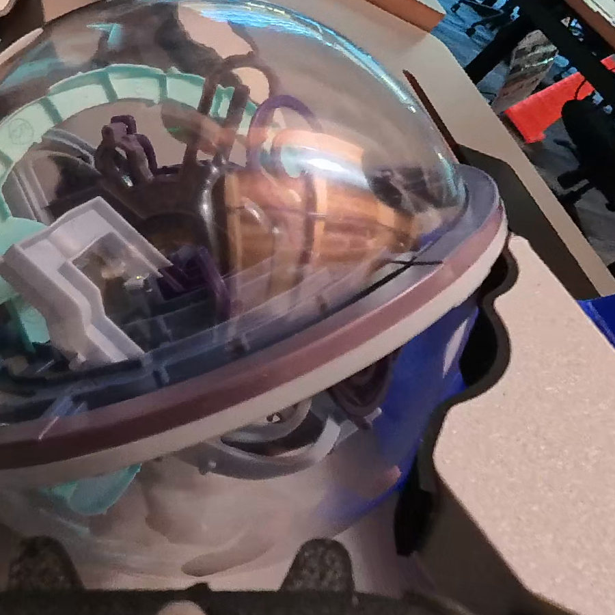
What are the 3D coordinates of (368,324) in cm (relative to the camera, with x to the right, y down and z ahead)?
(0.9, 0.2, 9.8)

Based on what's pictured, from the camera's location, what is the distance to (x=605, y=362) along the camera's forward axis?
0.324ft

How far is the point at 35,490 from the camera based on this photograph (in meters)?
0.103

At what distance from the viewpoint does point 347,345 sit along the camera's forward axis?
96mm

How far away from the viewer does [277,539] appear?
0.432ft

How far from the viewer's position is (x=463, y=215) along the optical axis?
12.0 cm

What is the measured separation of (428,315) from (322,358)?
21 mm

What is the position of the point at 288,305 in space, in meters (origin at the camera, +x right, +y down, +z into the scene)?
(-0.004, -0.001, 0.100)

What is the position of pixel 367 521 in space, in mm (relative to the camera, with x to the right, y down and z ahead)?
(23, 94, 271)

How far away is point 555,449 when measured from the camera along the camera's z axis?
0.271 feet

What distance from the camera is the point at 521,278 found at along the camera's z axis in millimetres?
115

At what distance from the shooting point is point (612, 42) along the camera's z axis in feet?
5.710

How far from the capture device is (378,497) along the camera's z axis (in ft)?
0.470
